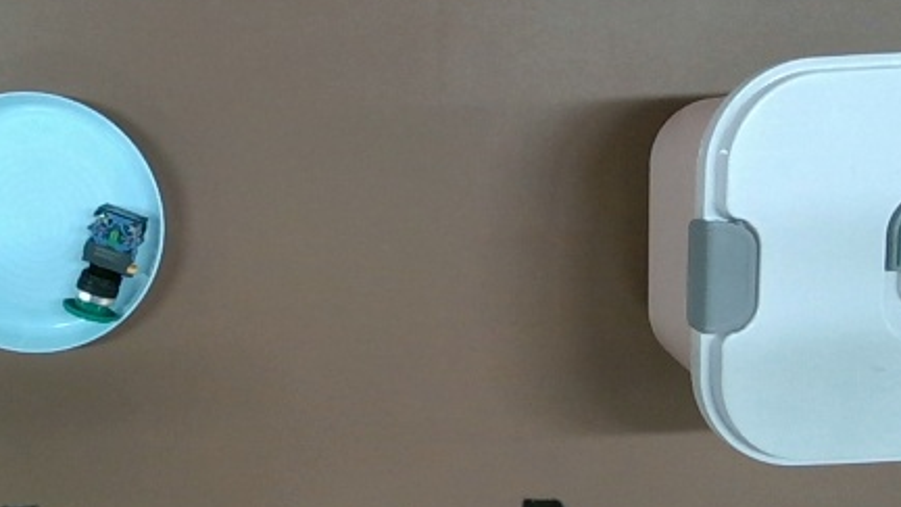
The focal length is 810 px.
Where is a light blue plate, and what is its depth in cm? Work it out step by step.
Pixel: (9, 176)
Edge pixels: (30, 92), (30, 351)
Size in pixels = 351 - 92 = 259 px
True size ≈ 18.3 cm
Depth = focal length · true size / size in pixels = 810 · 18.3 / 259 = 57.2 cm
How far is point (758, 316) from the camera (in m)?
0.444
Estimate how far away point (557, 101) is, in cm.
58.1
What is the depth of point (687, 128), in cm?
49.5
